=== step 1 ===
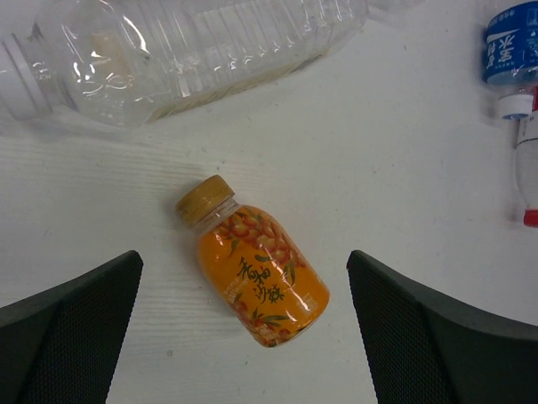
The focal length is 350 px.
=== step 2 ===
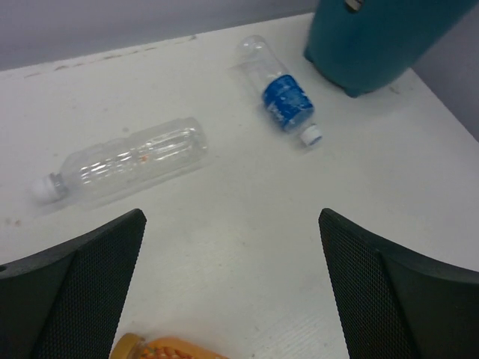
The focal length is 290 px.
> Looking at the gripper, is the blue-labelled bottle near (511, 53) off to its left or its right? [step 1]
Right
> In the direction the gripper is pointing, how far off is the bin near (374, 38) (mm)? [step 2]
Around 383mm
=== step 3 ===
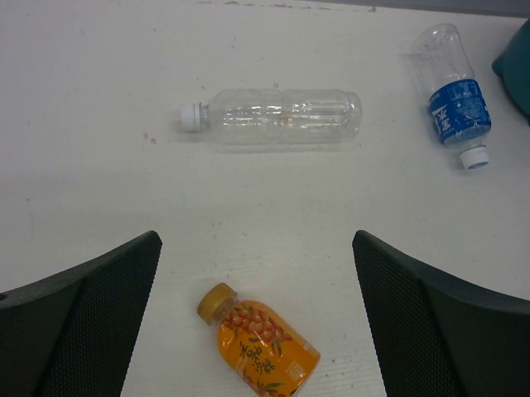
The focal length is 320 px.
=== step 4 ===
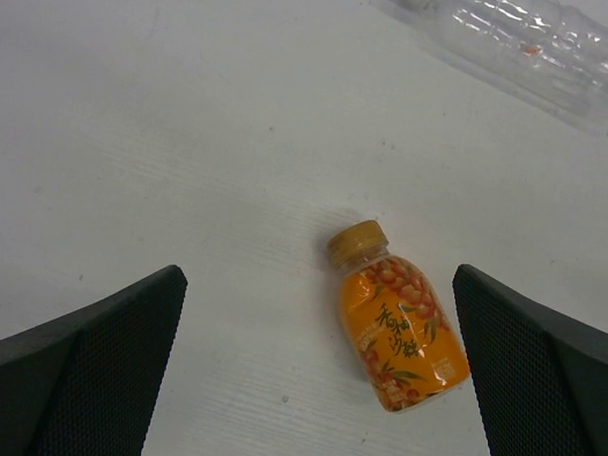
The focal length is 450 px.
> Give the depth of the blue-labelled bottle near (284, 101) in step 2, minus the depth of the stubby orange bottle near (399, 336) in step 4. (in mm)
188mm
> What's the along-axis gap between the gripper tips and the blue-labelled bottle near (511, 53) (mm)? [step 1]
Around 297mm
